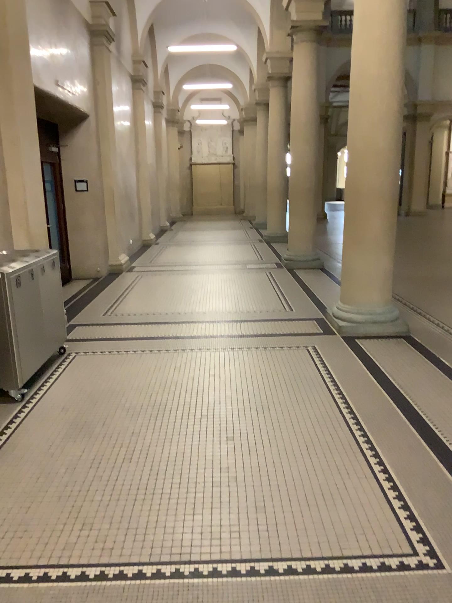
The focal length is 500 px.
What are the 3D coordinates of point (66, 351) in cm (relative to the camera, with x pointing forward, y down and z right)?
(478, 54, -152)

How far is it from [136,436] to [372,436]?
1486mm

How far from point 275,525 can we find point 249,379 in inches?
70.0

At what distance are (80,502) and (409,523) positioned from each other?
1.62 m

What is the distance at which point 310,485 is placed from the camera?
264 centimetres

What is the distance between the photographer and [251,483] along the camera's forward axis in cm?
268

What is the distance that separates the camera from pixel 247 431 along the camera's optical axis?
3234 millimetres

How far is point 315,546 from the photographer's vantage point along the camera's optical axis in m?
2.21

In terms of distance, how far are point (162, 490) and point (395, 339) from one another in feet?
10.2

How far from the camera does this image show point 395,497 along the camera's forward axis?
8.26 feet

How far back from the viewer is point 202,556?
2164 millimetres

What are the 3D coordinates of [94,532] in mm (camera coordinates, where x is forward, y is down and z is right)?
(2328, 1106, -610)

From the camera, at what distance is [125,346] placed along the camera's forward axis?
16.1 ft

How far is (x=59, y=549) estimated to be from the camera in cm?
223

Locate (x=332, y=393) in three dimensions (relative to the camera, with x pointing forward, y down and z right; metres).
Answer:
(3.75, 0.74, 0.80)

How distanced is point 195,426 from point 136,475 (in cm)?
64

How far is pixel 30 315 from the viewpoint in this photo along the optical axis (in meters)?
3.94
